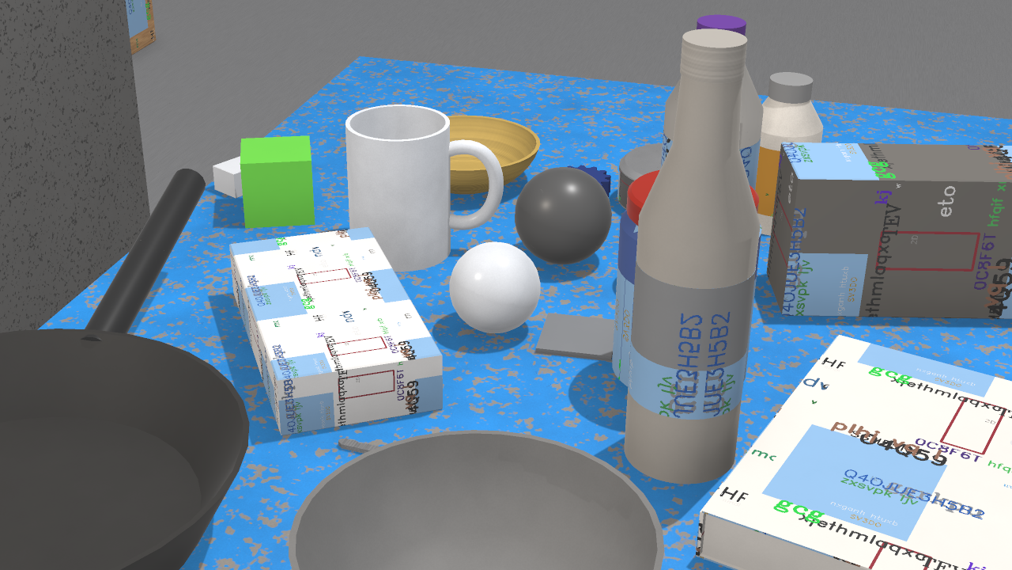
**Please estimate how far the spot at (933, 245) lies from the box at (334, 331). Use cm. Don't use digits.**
Thirty-eight centimetres.

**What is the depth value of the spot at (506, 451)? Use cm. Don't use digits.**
Sixty-six centimetres.

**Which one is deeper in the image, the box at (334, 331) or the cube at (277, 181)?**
The cube.

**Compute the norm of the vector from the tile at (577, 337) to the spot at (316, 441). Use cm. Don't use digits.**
Nineteen centimetres.

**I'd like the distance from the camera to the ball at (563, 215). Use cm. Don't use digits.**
Ninety centimetres.

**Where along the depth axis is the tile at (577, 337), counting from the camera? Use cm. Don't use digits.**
Eighty-four centimetres.

